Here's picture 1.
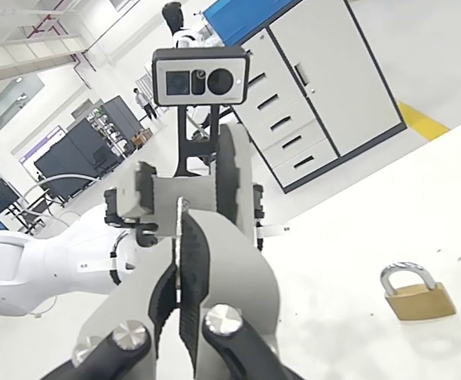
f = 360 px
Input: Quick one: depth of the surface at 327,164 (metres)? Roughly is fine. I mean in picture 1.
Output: 2.3 m.
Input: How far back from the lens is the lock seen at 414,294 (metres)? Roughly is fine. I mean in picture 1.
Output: 0.3 m.
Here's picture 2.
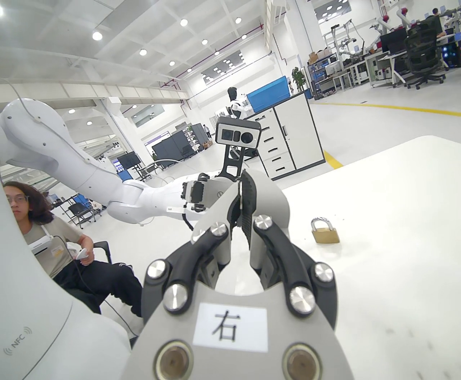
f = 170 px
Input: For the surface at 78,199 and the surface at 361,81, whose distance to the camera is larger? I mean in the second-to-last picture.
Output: The surface at 78,199.
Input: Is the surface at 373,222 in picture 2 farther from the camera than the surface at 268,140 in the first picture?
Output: No.
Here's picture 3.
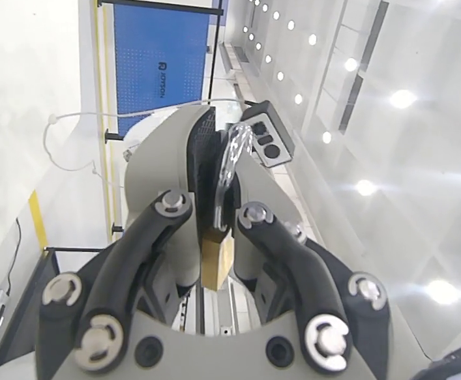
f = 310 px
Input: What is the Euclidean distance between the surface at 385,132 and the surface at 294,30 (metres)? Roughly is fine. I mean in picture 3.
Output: 3.9 m.
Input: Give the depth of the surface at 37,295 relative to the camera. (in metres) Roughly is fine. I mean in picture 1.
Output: 0.4 m.
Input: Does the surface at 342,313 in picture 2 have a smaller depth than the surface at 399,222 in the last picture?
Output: Yes.
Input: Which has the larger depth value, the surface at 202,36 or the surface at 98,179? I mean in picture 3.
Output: The surface at 98,179.
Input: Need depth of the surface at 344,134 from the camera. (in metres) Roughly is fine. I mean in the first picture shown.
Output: 2.2 m.
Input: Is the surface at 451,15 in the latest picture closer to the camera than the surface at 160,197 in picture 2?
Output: No.
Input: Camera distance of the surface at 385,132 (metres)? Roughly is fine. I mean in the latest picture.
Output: 6.2 m.
